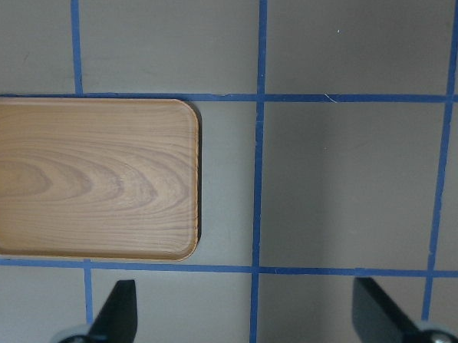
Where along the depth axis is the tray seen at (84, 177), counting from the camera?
About 49.3 centimetres.
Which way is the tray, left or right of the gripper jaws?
The answer is left.
